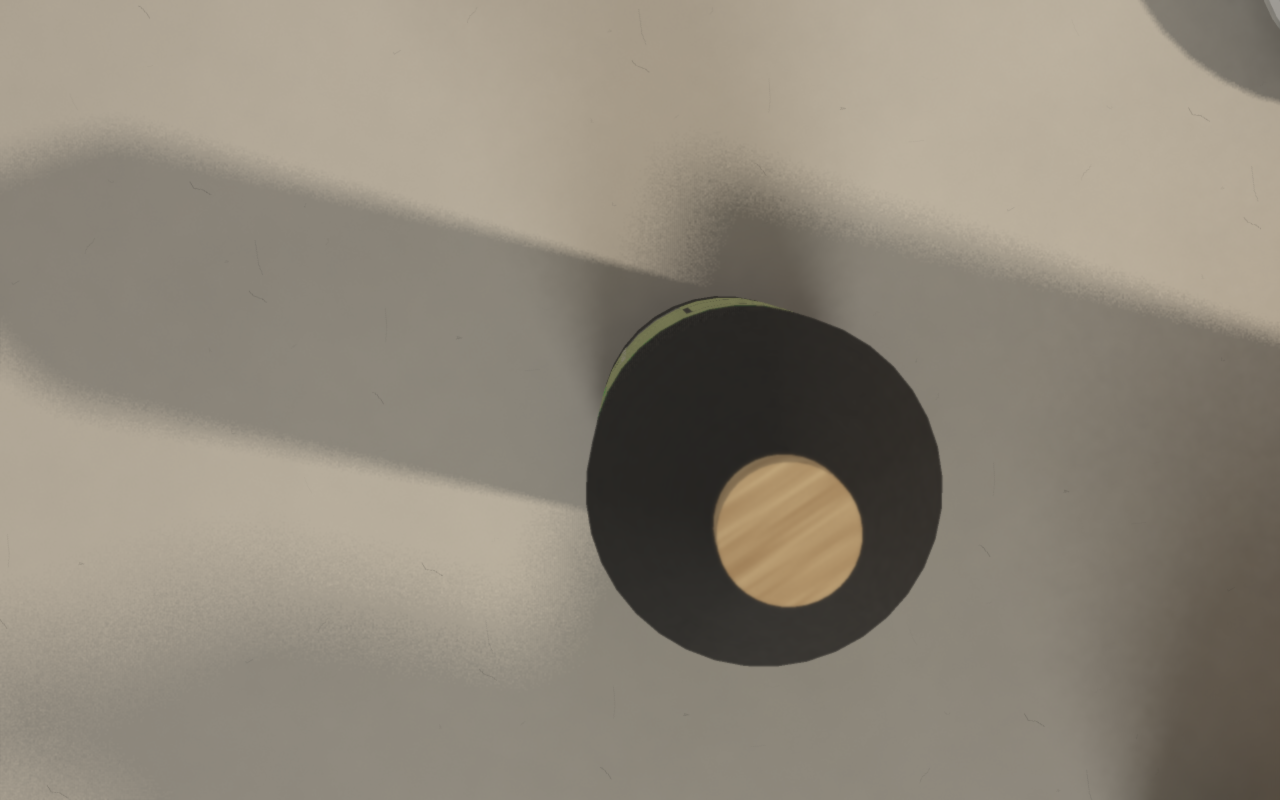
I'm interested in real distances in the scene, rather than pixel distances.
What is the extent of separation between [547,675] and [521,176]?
0.600 ft

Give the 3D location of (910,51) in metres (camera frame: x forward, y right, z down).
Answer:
(0.703, 0.097, -0.126)

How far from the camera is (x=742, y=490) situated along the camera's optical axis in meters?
0.402

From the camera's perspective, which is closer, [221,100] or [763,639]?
[763,639]

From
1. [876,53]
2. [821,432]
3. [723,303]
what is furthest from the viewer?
[876,53]

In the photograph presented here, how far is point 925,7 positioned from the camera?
70.2cm

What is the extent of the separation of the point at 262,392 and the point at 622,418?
0.275 meters

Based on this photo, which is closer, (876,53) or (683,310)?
(683,310)

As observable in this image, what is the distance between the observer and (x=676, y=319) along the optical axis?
572mm

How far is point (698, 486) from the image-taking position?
43.3cm

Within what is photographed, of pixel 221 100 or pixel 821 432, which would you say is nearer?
pixel 821 432

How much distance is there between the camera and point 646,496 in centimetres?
45.3

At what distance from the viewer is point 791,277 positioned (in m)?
0.709

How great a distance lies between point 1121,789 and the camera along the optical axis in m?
0.723

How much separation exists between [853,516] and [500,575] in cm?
33.1

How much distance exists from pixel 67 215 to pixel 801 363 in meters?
0.354

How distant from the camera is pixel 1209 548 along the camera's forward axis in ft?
2.350

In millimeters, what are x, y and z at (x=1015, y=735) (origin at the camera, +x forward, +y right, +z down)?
(721, 139, 124)

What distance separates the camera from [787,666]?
2.359ft

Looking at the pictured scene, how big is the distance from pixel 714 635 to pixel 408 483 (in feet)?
0.881

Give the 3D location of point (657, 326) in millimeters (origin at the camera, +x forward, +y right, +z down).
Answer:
(601, 5, -23)

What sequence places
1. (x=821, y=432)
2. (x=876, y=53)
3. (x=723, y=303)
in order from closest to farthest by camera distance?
(x=821, y=432) < (x=723, y=303) < (x=876, y=53)

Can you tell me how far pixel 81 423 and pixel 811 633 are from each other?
35.2 centimetres
